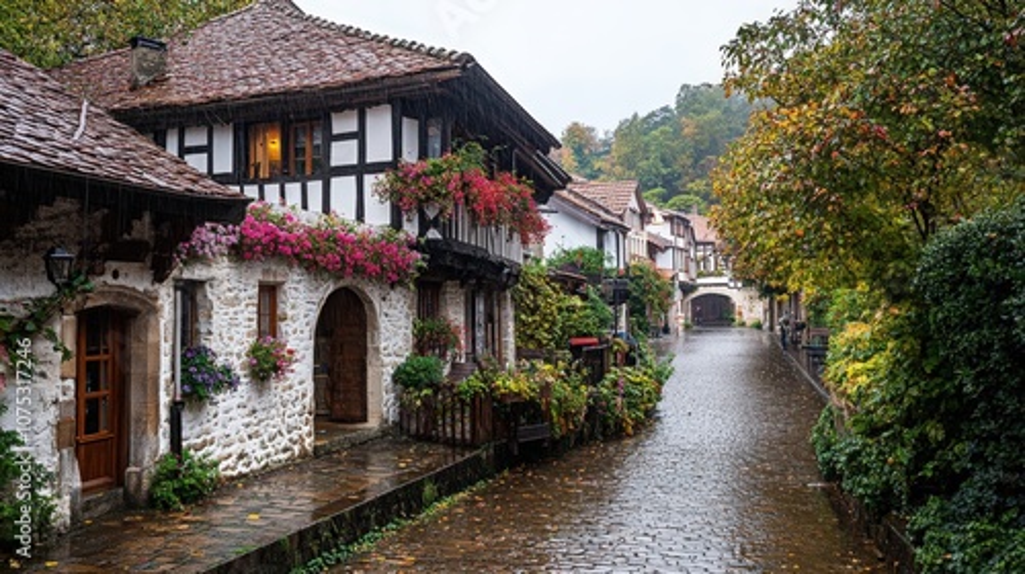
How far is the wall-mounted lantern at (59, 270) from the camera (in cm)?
702.7
